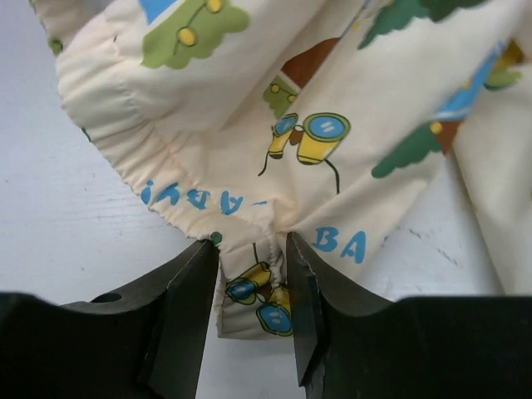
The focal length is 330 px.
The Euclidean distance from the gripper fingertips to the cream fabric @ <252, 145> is 5 centimeters.
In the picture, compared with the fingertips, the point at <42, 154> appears higher.
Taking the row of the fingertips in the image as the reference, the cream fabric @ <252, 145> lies above it.
